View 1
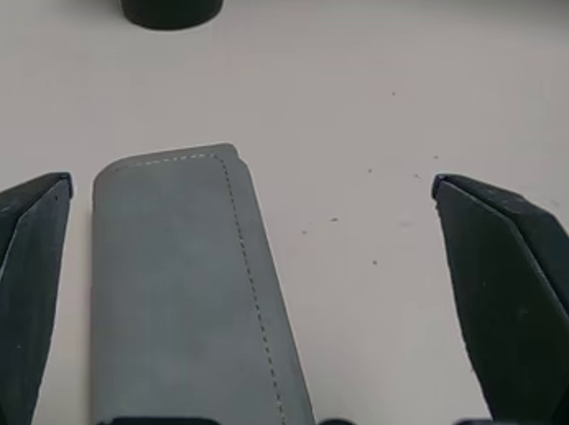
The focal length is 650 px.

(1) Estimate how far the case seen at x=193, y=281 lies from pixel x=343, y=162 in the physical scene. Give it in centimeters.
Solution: 10.5 cm.
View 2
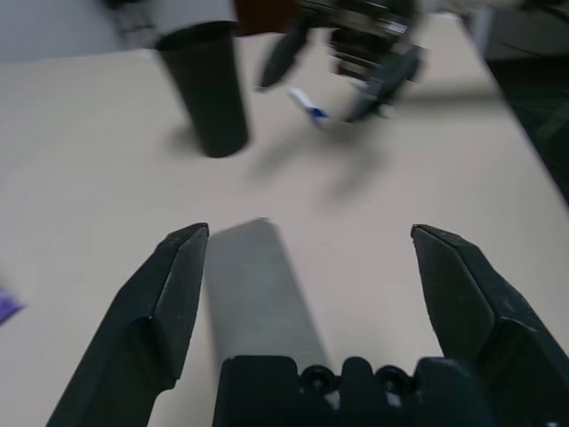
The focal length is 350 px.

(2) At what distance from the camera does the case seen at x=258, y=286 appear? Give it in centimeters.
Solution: 21.3 cm.
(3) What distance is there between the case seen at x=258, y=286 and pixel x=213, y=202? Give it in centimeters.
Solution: 13.3 cm.
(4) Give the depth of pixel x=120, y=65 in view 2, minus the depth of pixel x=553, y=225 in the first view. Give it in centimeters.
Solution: 59.4 cm.
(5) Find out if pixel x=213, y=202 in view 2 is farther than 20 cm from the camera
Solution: Yes.
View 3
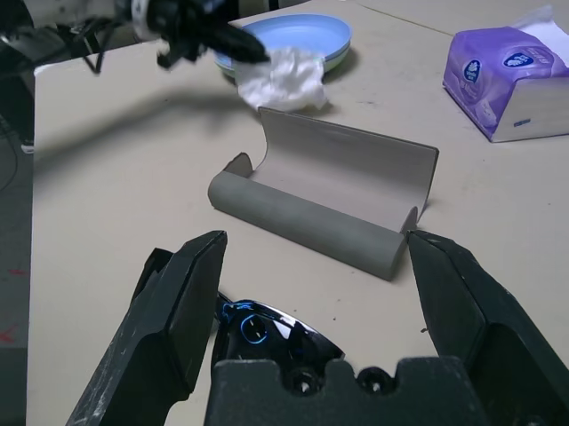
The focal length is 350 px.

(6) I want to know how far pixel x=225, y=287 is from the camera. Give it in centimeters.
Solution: 23.1 cm.
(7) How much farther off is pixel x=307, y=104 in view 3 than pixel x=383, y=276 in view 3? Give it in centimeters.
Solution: 14.7 cm.
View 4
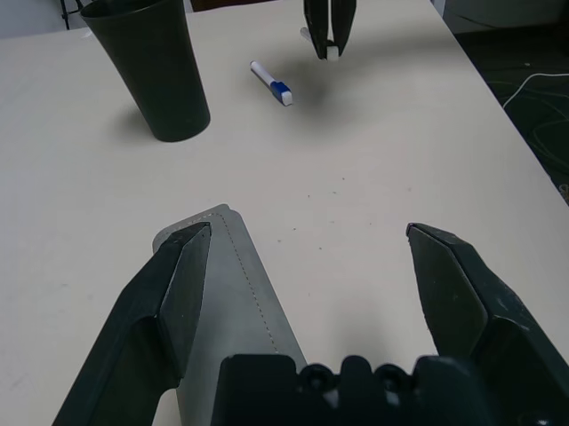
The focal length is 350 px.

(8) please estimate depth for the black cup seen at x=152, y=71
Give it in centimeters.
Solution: 28.3 cm.
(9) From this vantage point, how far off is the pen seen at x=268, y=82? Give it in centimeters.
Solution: 38.7 cm.
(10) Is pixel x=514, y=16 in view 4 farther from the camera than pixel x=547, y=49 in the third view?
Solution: Yes.
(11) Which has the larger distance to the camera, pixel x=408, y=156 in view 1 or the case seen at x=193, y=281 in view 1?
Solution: Pixel x=408, y=156 in view 1.
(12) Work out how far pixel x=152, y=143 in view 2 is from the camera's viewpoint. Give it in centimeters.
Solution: 42.9 cm.
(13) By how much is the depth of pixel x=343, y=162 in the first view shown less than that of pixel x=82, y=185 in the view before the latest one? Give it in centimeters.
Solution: 5.0 cm.
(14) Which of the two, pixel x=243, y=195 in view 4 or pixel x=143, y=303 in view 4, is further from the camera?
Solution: Pixel x=243, y=195 in view 4.
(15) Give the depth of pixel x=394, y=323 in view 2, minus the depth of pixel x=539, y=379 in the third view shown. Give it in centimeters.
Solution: 14.2 cm.
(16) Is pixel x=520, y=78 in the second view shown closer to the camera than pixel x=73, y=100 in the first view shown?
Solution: No.
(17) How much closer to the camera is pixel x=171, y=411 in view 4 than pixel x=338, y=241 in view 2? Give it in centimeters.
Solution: 9.5 cm.
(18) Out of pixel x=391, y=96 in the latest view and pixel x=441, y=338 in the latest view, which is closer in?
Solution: Pixel x=441, y=338 in the latest view.
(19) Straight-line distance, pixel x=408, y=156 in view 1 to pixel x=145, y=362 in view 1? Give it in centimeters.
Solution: 15.2 cm.
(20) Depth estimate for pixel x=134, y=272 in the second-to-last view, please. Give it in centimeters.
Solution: 24.6 cm.
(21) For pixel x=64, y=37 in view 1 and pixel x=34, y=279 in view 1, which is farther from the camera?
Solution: Pixel x=64, y=37 in view 1.
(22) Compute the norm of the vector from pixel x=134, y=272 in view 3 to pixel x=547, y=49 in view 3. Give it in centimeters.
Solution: 39.0 cm.
